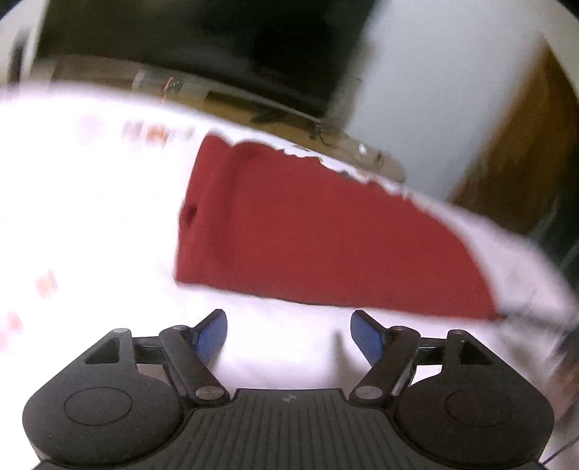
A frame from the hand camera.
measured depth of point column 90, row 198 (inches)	6.5
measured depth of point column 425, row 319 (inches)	8.8
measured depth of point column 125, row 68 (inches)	23.1
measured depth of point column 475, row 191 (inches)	48.1
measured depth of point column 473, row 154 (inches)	48.3
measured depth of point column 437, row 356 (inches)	3.4
